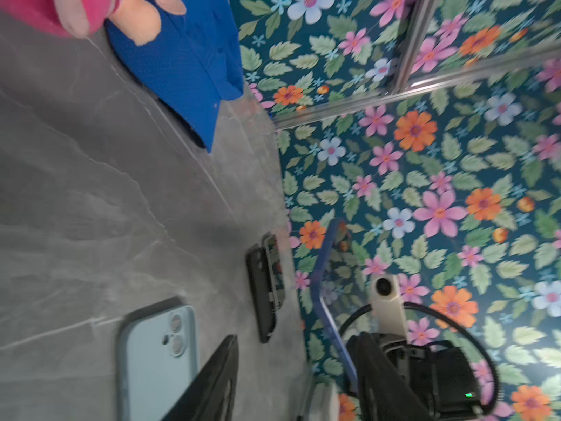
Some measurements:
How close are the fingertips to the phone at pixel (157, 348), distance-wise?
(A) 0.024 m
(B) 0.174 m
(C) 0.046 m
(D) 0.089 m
(B) 0.174 m
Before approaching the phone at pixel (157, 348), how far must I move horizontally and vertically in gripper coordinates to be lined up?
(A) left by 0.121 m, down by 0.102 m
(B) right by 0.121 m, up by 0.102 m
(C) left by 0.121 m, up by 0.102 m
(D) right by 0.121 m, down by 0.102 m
(A) left by 0.121 m, down by 0.102 m
